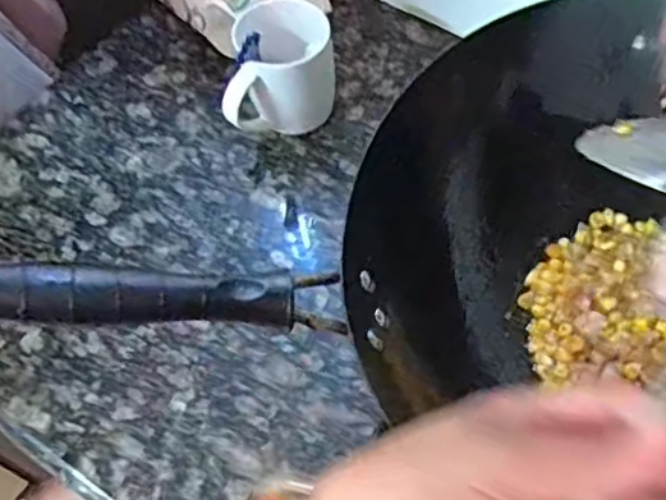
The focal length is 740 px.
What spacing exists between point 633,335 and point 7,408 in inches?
18.72

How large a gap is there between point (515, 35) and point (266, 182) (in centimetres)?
28.1

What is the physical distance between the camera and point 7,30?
79.7 cm

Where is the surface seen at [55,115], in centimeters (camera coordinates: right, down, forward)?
(-26.2, -12.5, 76.5)

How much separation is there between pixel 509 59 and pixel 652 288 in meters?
0.184

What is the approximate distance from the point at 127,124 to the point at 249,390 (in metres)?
0.309

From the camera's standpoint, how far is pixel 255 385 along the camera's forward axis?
1.935 ft

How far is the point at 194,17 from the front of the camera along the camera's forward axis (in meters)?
0.765

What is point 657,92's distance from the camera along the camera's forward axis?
0.426m

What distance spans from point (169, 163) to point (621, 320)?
1.432 feet

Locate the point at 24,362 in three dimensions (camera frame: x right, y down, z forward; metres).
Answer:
(-0.244, 0.092, 0.619)

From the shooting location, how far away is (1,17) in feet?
2.590

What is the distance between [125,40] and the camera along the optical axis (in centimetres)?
80.5

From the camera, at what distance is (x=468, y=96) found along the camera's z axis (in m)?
0.489

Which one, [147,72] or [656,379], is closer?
[656,379]

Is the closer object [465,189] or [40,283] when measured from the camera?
[40,283]

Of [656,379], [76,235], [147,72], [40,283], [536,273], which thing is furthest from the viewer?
[147,72]

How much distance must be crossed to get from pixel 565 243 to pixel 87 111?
483 millimetres

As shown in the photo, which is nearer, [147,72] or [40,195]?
[40,195]

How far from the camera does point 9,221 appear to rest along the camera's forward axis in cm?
69.8

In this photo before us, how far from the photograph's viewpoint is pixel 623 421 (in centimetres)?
21.7

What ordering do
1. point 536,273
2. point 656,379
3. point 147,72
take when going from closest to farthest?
point 656,379, point 536,273, point 147,72

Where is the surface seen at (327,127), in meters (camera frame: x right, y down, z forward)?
(-0.003, -0.114, 0.730)
